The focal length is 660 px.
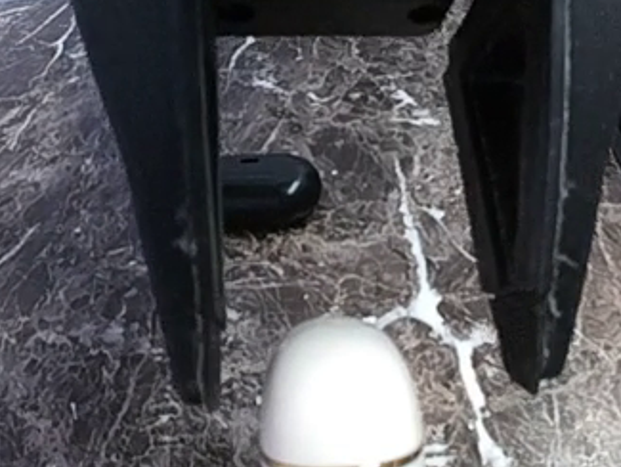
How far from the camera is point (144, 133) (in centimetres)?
8.0

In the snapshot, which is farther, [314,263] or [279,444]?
[314,263]

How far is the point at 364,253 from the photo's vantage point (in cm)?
29.3

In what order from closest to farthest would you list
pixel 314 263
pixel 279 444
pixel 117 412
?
pixel 279 444 < pixel 117 412 < pixel 314 263

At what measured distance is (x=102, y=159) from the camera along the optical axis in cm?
37.0

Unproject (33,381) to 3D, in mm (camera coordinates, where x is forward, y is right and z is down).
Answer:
(258, -117, 64)

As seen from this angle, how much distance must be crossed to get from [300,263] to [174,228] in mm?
212

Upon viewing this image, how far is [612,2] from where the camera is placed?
0.267 ft

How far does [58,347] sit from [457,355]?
0.551 ft

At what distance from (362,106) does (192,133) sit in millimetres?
309

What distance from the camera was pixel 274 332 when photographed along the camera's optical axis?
0.875ft

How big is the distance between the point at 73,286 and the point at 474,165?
23.1 centimetres

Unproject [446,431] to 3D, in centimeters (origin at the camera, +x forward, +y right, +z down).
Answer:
(22.5, 4.8, 7.1)

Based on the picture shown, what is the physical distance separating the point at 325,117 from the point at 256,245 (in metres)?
0.107

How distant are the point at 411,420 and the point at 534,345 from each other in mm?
24

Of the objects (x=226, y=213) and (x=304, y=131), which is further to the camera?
(x=304, y=131)

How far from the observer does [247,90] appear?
1.341ft

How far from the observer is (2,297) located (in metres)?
0.295

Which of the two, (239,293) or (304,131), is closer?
(239,293)

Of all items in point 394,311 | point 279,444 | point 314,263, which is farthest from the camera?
point 314,263

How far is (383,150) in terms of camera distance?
0.347 meters

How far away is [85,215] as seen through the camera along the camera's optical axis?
1.096ft

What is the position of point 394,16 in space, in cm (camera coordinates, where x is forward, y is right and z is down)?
(12.9, 1.7, -4.4)
